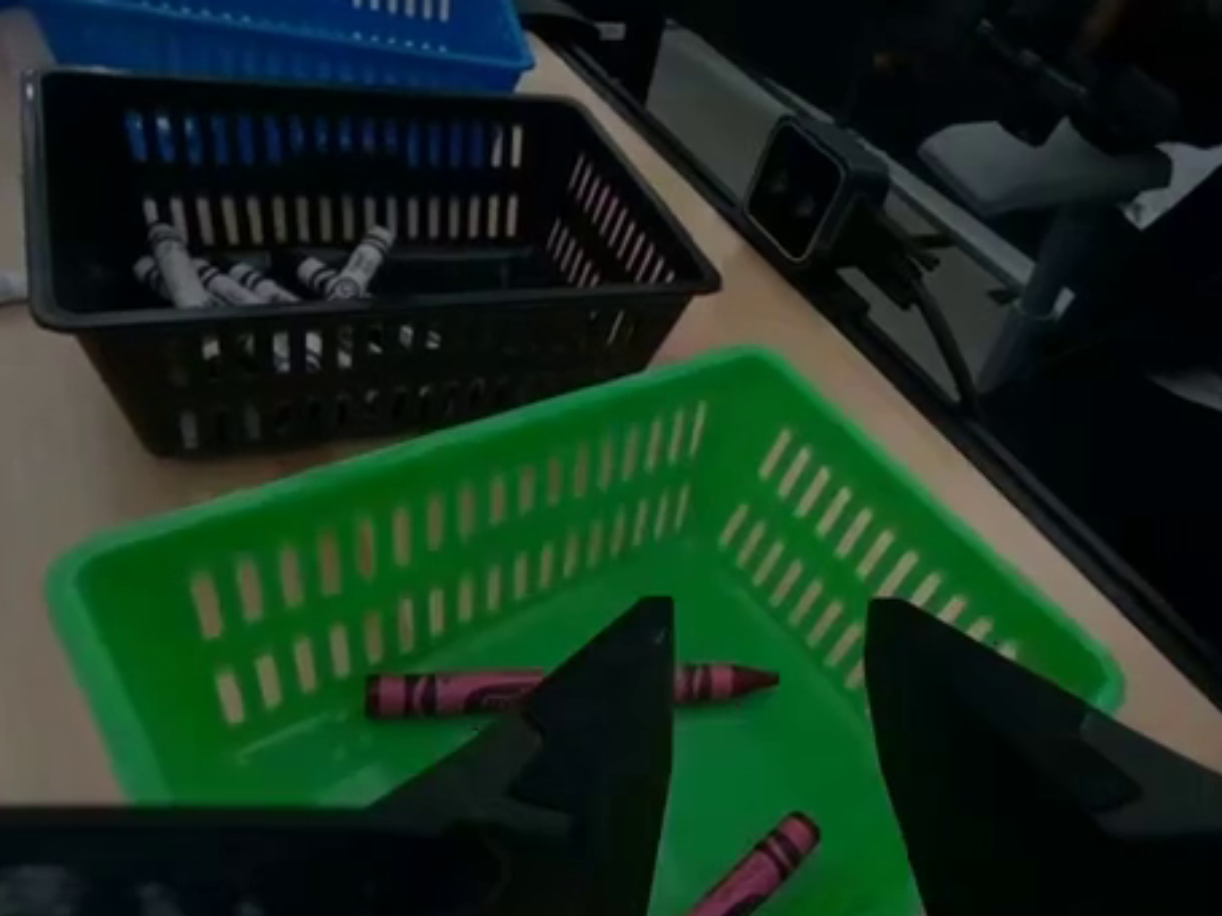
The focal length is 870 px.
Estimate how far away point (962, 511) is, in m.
0.28
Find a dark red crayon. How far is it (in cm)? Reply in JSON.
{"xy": [785, 847], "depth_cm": 17.6}
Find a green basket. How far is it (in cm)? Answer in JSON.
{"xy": [452, 552], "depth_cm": 18.1}
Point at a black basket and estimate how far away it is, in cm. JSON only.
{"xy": [541, 229], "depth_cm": 31.0}
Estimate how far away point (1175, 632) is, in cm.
26.7
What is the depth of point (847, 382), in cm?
31.9
